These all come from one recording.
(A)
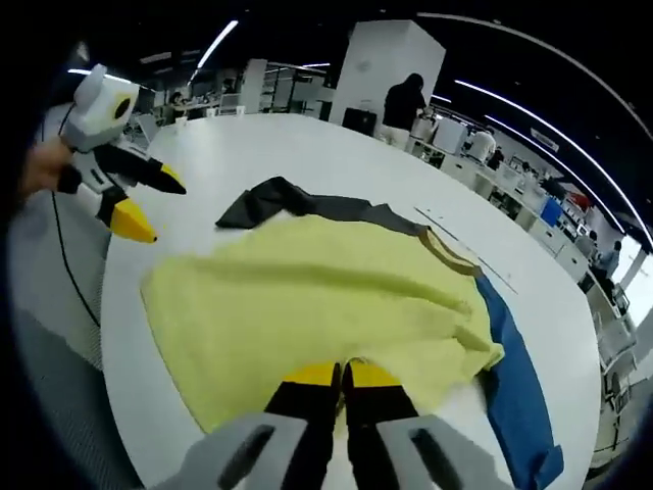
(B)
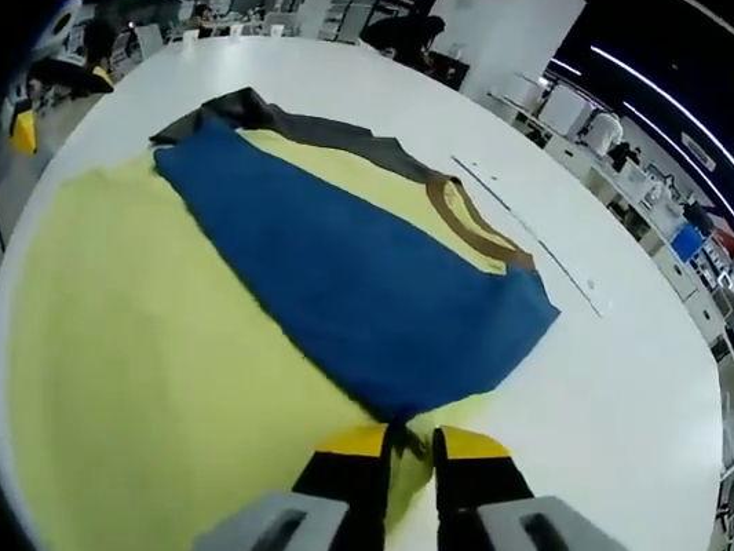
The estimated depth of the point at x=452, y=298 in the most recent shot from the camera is 7 in.
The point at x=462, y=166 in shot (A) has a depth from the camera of 71 in.
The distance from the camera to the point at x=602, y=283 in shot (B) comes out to 11 in.
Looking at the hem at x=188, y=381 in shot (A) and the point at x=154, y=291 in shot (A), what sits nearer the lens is the hem at x=188, y=381 in shot (A).
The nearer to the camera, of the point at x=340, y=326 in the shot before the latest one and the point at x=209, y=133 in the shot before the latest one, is the point at x=340, y=326 in the shot before the latest one.
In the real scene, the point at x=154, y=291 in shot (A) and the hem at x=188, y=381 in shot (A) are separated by 4 in, point to point.
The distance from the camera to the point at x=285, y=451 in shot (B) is 4 in.
